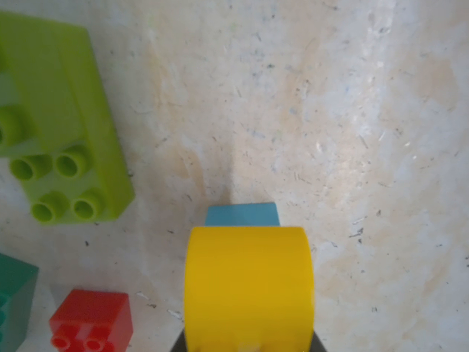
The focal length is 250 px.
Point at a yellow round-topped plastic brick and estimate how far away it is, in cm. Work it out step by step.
Location: (248, 273)
Edge pixels: (184, 310), (314, 310)
Size in the image = 314 - 184 = 130 px
Actual size ≈ 3.4 cm
Distance from the camera = focal length · actual size / size in the image = 250 · 3.4 / 130 = 6.5 cm
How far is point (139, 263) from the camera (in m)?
0.13
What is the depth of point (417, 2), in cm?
8.4
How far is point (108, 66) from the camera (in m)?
0.09
